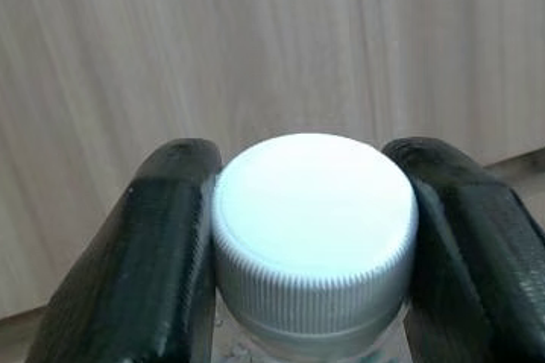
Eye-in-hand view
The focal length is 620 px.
* **gripper opening for the white cap at pixel (315,211):** 1 inch
* **the white cap at pixel (315,211) observed depth:** 3 inches
